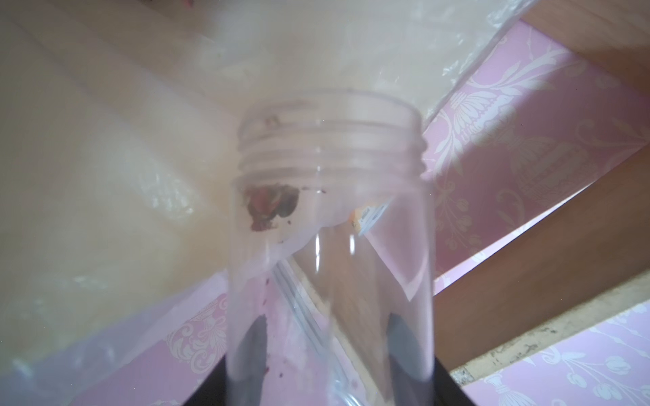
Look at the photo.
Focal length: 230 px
is pixel 506,205 further away than 80 centimeters from cam
Yes or no?
Answer: No.
Check which of pixel 469,131 and pixel 188,336 is farther from the camera. Answer in a sentence.
Answer: Pixel 188,336 lies farther out.
i need the depth for pixel 525,148
Tell me briefly.
Answer: 33.0 centimeters.
What is the distance between the camera and pixel 506,58? Answer in a sentence.
Answer: It's about 32.5 centimeters away.
Work out how far pixel 425,53 is from the camera's viewpoint. Answer in a sentence.
Answer: I'd estimate 12.5 centimeters.
For this image, determine the depth of pixel 586,74. Answer in a sentence.
Answer: It's 28.5 centimeters away.
Judging from the image, how far is pixel 506,58 from pixel 506,205? Tell me briefly.
Answer: About 20.0 centimeters, straight-line.
